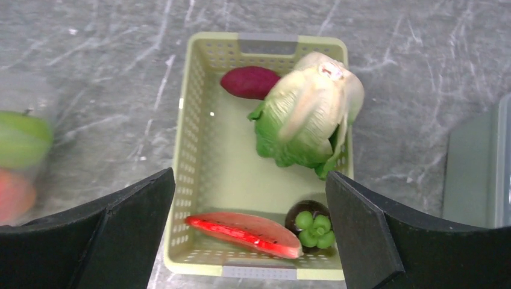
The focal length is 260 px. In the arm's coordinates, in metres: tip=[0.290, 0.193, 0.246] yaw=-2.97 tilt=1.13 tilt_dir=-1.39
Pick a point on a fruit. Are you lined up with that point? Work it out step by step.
Fruit: pixel (252, 232)
Where the gripper would land, going straight down: (259, 198)
Gap right in the picture ~ -0.006 m
Gap up in the picture ~ -0.043 m
Picture right, in the arm's axes = (cos(yaw), sin(yaw)) = (cos(-2.97), sin(-2.97)) = (-0.985, -0.171)
Picture up, in the arm's axes = (-sin(yaw), cos(yaw)) = (0.171, -0.985)
Move = gap right * picture right + gap up * picture up = -0.006 * (-0.985, -0.171) + (-0.043) * (0.171, -0.985) = (-0.001, 0.043) m
New position = tip + move = (0.290, 0.193) + (-0.001, 0.043) = (0.289, 0.236) m
Distance to move = sqrt((-0.001)**2 + 0.043**2) = 0.043 m
Lined up (within 0.02 m)? 0.043 >= 0.02, so no
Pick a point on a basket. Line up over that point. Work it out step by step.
Basket: pixel (231, 180)
Where the gripper would land, going straight down: (259, 198)
Gap right in the picture ~ -0.040 m
Gap up in the picture ~ 0.024 m
Picture right, in the arm's axes = (cos(yaw), sin(yaw)) = (cos(-2.97), sin(-2.97)) = (-0.985, -0.171)
Picture up, in the arm's axes = (-sin(yaw), cos(yaw)) = (0.171, -0.985)
Move = gap right * picture right + gap up * picture up = -0.040 * (-0.985, -0.171) + 0.024 * (0.171, -0.985) = (0.044, -0.017) m
New position = tip + move = (0.290, 0.193) + (0.044, -0.017) = (0.334, 0.176) m
Distance to move = sqrt(0.044**2 + (-0.017)**2) = 0.047 m
Lined up already (within 0.02 m)? 0.047 >= 0.02, so no
